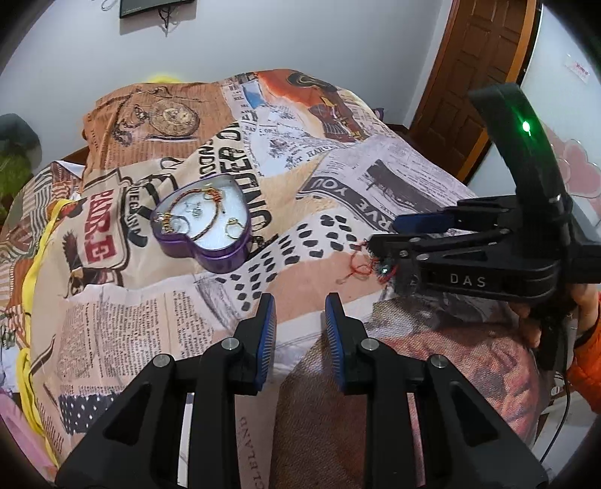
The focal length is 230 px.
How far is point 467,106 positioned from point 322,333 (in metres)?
2.00

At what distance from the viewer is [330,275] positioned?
0.16m

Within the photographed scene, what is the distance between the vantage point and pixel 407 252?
0.454 feet

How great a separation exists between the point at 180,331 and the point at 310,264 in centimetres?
11.3

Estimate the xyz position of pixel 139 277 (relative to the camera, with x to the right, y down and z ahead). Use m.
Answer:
(-0.155, 0.033, 0.181)

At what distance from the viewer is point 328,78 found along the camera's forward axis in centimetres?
129.7

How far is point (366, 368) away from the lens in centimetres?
6.8

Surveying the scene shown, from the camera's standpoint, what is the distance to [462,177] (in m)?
1.01

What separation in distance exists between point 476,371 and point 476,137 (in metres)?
1.89

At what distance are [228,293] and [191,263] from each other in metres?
0.05

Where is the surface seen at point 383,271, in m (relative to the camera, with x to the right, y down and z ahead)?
(0.062, 0.022, 0.165)

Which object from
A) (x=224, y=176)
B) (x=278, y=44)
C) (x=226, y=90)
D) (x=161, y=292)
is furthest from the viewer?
(x=278, y=44)

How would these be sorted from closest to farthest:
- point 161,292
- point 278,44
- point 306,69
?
point 161,292 → point 278,44 → point 306,69

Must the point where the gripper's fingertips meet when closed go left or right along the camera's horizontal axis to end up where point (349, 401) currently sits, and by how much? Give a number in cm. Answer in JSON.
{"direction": "right", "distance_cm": 2.5}

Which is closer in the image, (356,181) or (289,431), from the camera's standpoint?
(289,431)

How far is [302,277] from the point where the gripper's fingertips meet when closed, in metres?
0.03

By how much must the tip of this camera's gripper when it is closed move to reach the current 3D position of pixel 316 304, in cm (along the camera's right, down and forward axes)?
(1.0, 0.5, 1.3)

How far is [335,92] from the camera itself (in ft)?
1.87

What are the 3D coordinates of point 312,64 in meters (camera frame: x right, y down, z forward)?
(0.073, -1.145, 1.168)

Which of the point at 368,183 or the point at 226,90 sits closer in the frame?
the point at 368,183

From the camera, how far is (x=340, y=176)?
0.777 feet

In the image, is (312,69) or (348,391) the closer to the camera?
(348,391)

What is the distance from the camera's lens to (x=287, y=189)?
0.26 metres

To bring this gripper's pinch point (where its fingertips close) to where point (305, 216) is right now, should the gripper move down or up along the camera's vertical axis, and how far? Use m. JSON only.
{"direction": "up", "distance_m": 0.057}

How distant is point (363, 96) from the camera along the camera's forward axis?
1521mm

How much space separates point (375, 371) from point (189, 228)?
0.626ft

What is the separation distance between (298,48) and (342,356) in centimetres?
155.4
